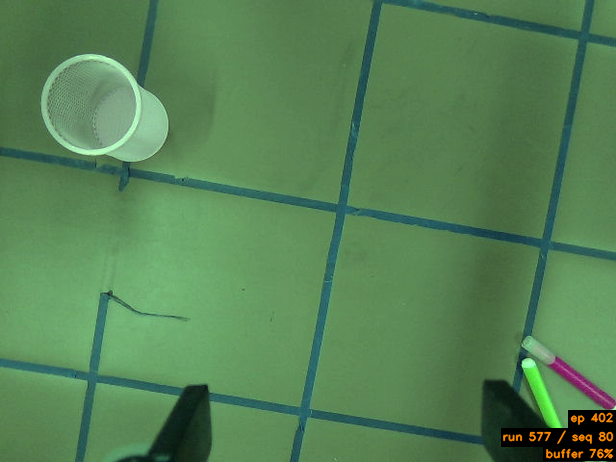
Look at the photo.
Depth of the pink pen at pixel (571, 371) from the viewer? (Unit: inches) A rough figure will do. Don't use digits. twenty inches
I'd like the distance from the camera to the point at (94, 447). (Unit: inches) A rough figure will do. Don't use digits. twenty inches
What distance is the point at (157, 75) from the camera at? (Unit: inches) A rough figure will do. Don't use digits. nineteen inches
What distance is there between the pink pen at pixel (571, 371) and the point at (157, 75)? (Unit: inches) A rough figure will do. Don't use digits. twenty-three inches
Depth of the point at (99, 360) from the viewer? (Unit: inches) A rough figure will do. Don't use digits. twenty inches
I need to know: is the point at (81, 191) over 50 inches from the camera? no
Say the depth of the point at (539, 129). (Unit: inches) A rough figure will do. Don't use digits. twenty inches
